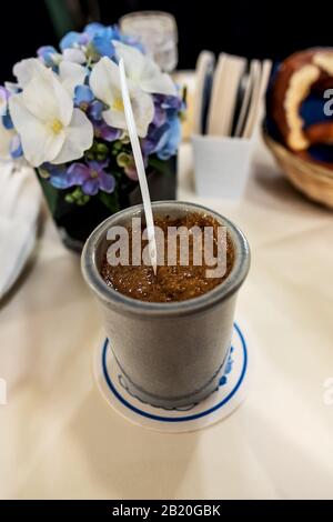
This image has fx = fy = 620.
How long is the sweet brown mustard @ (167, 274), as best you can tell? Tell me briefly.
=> Roughly 3.0 in.
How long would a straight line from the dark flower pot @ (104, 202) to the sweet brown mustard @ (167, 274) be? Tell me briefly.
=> Just about 4.6 in.
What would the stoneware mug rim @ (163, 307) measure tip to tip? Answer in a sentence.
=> I'd put the stoneware mug rim @ (163, 307) at 3.6 in.
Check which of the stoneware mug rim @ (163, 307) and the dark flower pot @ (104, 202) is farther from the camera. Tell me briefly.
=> The dark flower pot, by depth.
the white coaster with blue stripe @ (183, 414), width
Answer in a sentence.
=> I'd say 3.8 in.
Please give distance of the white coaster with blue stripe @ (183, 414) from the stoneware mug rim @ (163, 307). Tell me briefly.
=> Approximately 4.0 in.
